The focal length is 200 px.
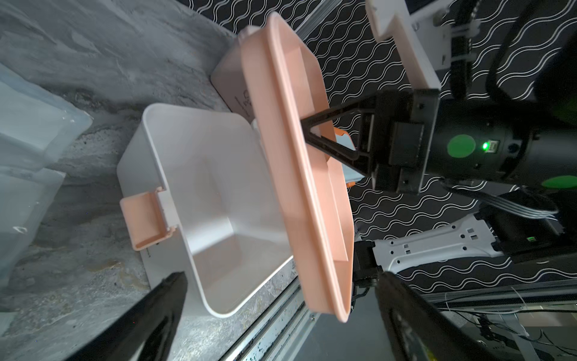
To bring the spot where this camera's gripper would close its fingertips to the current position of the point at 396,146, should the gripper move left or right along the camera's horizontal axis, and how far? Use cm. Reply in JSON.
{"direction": "right", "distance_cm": 8.5}

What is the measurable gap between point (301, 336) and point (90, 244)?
0.371 metres

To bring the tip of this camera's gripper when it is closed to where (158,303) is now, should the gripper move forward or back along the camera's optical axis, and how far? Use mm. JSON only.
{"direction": "back", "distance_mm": 19}

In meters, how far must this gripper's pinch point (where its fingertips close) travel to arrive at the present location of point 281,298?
0.348

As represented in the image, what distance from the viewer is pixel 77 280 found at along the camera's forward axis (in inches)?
8.31

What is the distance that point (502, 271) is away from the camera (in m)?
0.555

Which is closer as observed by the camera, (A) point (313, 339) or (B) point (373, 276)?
(A) point (313, 339)

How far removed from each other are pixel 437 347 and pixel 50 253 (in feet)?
1.047

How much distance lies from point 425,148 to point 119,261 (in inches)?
13.21

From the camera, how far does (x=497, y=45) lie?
1.709 ft

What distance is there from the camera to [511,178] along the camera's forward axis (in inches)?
5.50

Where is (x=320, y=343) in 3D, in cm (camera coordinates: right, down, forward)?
(7.5, 33.3, 41.6)

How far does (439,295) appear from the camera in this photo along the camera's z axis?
634mm

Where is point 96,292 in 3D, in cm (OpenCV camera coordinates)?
(-20.3, 12.2, 21.7)

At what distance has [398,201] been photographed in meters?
0.690

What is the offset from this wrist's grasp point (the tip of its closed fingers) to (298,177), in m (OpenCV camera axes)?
(0.009, -0.047, 0.036)

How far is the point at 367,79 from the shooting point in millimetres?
718

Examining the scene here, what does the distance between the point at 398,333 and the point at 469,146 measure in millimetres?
135

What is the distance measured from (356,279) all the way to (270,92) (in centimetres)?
46.5

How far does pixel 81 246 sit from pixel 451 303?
884 mm

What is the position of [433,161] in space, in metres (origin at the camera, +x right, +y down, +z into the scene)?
(0.116, -0.007, 0.157)

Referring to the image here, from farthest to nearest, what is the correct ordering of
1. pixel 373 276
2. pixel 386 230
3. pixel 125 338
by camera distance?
pixel 386 230 → pixel 373 276 → pixel 125 338

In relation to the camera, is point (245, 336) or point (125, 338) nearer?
point (125, 338)

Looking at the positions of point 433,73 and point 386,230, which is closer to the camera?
point 433,73

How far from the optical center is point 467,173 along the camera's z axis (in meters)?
0.151

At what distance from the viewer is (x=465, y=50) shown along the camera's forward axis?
0.474 ft

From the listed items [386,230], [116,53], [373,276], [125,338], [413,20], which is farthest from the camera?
[386,230]
